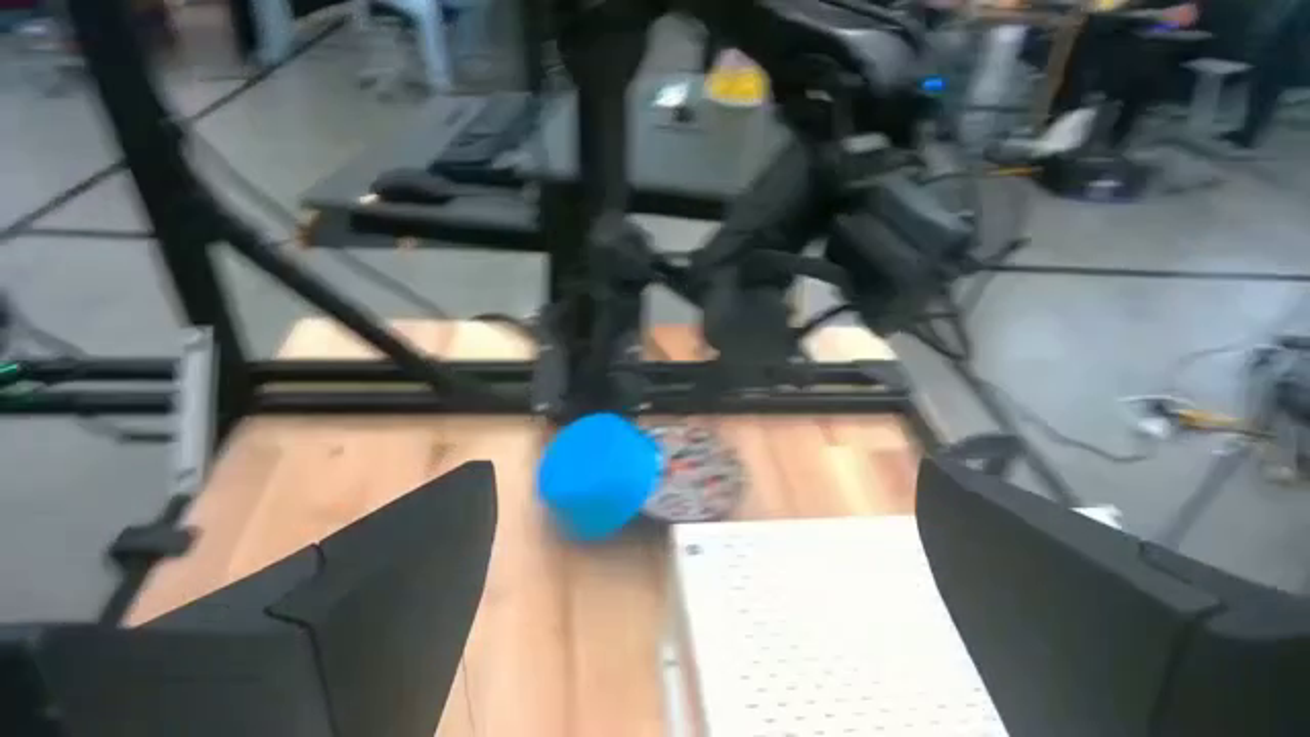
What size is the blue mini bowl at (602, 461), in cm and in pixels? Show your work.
Actual size ~ 10.2 cm
Edges: (557, 521), (635, 429)
Apparent size = sqrt((635 - 557)**2 + (521 - 429)**2) = 121 px
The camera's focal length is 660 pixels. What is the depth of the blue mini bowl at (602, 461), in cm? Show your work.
Depth = focal length * actual size / apparent size = 660 * 10.2 / 121 = 55.6 cm
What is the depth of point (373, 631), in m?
0.067
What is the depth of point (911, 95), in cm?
36.8
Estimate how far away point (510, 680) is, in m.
0.483
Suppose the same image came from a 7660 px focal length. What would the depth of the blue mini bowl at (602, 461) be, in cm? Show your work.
Depth = focal length * actual size / apparent size = 7660 * 10.2 / 121 = 645.7 cm
